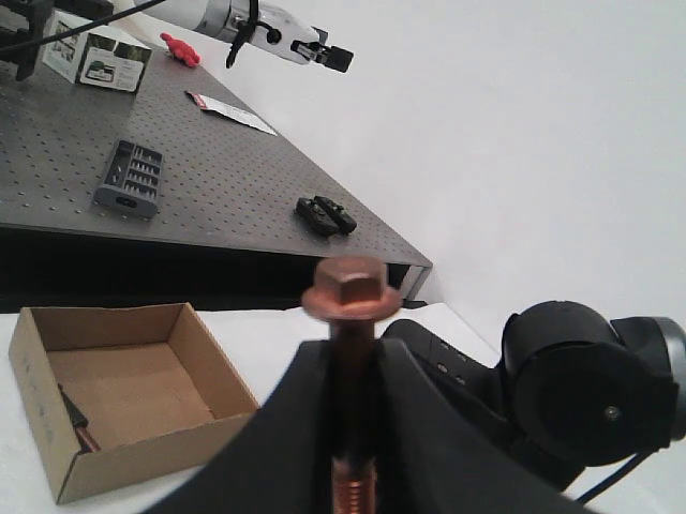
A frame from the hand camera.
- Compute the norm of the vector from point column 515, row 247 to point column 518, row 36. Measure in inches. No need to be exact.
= 14
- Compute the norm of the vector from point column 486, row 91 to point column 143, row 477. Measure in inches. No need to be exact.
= 31
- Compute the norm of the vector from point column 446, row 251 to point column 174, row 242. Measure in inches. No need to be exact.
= 21
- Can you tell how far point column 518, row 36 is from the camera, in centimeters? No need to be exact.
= 88
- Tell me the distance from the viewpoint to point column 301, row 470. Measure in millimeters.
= 69
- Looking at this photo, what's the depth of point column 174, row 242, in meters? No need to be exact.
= 0.61
